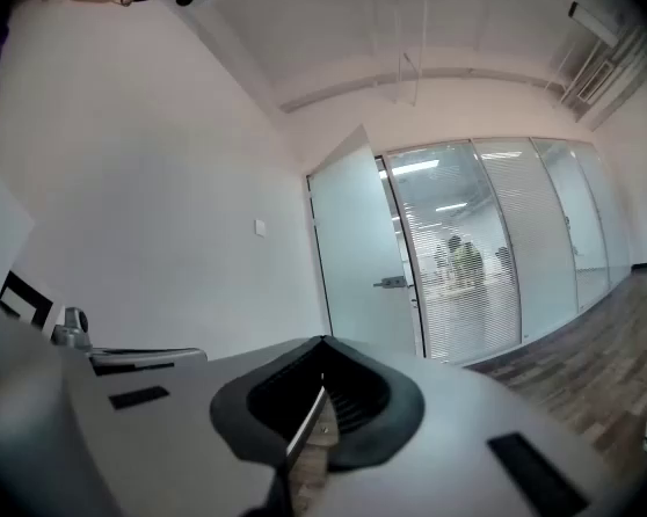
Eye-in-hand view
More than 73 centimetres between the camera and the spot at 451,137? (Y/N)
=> Y
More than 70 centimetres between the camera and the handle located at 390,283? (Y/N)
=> Y
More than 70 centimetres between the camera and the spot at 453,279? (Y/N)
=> Y
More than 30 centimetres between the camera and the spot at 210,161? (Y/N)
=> Y
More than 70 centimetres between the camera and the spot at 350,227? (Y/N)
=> Y
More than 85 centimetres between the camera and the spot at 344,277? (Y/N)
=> Y
